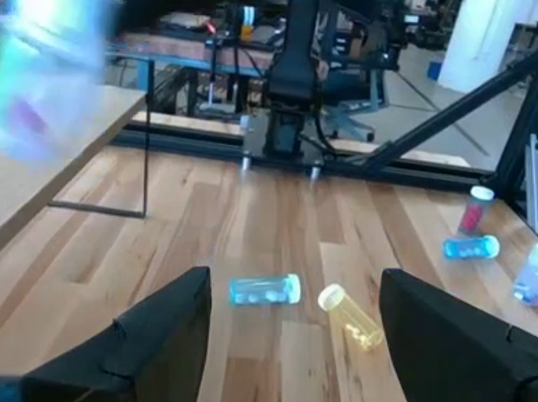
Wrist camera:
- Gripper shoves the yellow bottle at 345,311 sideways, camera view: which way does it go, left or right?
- right
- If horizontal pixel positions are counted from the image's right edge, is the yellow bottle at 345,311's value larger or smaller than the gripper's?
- smaller
